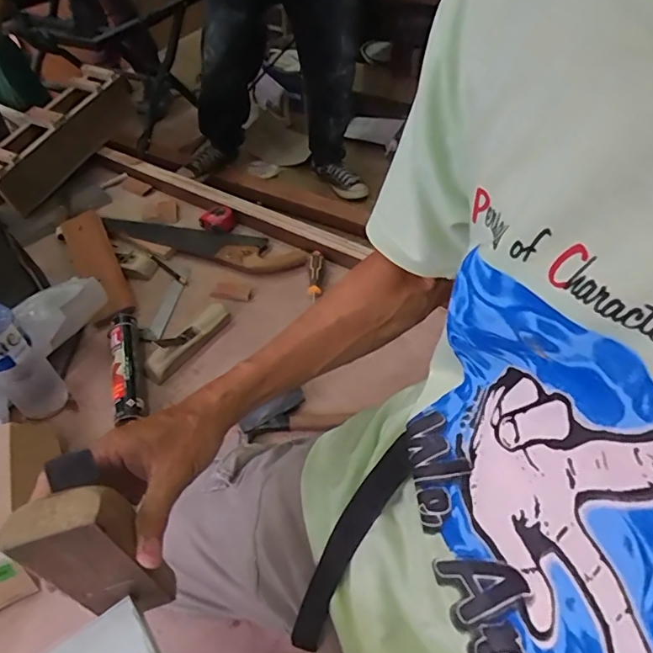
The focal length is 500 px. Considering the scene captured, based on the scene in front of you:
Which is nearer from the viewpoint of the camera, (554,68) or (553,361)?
(554,68)

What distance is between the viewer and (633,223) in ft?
0.54

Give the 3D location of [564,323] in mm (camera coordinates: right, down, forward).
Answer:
(95, -1, 206)

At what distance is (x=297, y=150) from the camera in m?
2.13

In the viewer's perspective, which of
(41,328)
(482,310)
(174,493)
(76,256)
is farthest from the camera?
(76,256)

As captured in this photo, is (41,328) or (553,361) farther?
(41,328)

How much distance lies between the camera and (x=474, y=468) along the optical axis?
0.32m

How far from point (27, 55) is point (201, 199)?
1.07 metres

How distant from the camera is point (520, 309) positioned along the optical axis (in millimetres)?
225

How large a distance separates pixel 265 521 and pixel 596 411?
1.115ft

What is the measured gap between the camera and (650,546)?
198mm

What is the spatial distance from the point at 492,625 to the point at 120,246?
3.338 feet

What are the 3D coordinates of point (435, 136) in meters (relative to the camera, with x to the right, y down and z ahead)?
(0.066, -0.117, 0.307)

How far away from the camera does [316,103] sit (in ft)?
5.45

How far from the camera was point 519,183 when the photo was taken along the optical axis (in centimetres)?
21.2

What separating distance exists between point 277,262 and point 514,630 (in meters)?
0.86

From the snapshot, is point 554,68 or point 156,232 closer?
point 554,68

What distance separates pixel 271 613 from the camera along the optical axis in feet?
1.53

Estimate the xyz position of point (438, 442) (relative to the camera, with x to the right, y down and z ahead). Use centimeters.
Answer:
(7.6, 7.9, 34.8)

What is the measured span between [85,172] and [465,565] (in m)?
1.30

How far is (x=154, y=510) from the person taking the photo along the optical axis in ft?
1.07

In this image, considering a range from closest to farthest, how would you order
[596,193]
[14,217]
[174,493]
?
[596,193] → [174,493] → [14,217]

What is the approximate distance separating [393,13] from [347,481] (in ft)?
6.94
